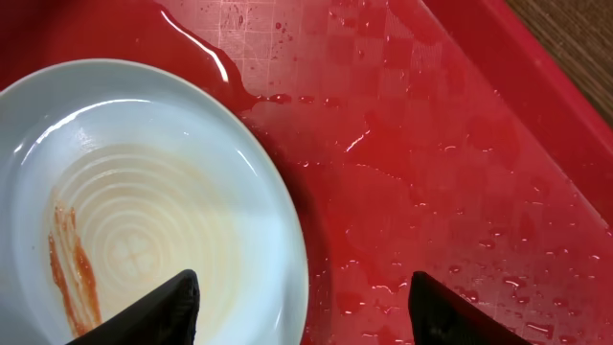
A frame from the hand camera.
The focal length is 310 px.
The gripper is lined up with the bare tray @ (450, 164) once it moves 6.4 centimetres right and 1.7 centimetres up.
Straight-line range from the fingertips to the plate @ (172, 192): 9.1 centimetres.
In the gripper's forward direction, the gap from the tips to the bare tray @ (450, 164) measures 5.4 centimetres.
